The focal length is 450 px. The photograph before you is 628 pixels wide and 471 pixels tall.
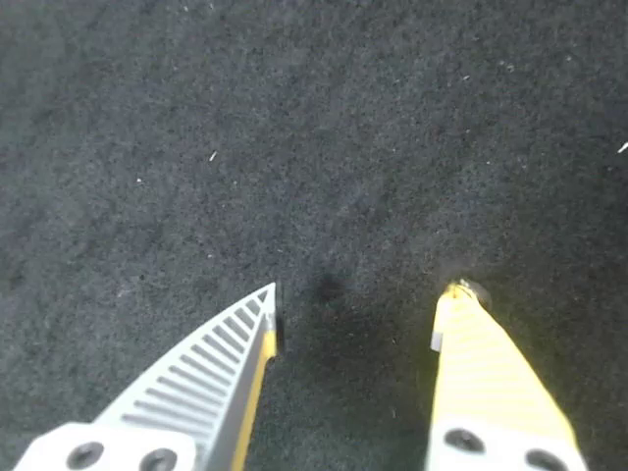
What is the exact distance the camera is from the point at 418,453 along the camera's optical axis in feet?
0.44

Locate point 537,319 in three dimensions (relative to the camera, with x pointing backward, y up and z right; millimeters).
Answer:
(-132, -26, 69)

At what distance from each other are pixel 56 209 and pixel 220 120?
2.31 inches

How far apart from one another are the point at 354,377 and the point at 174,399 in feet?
0.22

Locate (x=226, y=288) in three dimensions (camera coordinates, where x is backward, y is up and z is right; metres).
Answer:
(-0.138, -0.018, -0.024)

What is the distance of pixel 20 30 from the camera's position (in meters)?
0.14

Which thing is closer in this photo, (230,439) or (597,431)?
(230,439)

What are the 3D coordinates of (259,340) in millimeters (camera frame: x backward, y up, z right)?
(-105, -26, -10)

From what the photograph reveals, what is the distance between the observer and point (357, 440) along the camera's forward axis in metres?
0.14

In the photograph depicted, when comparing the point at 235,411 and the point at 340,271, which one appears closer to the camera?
the point at 235,411

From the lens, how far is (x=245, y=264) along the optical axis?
137mm

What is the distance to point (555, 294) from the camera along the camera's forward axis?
132 mm

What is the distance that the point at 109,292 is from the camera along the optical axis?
5.51 inches

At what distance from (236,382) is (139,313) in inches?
2.51

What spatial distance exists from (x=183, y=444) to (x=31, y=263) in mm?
99

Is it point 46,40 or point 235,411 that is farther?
point 46,40

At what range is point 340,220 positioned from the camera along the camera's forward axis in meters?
0.14

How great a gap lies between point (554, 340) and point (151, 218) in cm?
12.7

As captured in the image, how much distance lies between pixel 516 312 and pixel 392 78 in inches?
3.09

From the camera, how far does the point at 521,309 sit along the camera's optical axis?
133 millimetres

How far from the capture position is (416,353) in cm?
13.5
